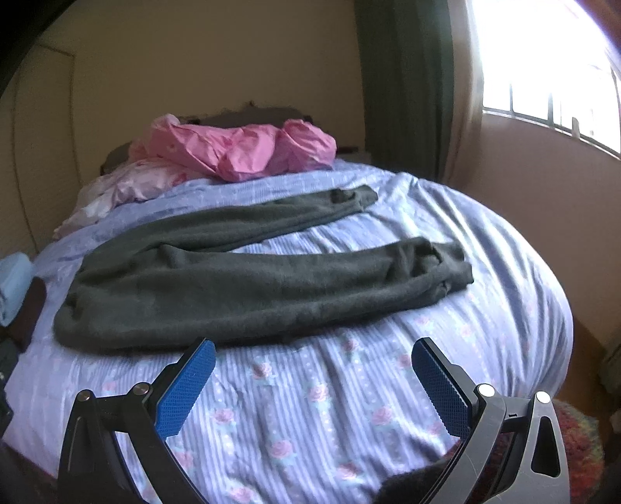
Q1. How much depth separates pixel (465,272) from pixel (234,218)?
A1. 18.9 centimetres

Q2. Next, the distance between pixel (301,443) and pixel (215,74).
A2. 241.2 centimetres

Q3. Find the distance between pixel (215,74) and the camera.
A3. 145.5 centimetres

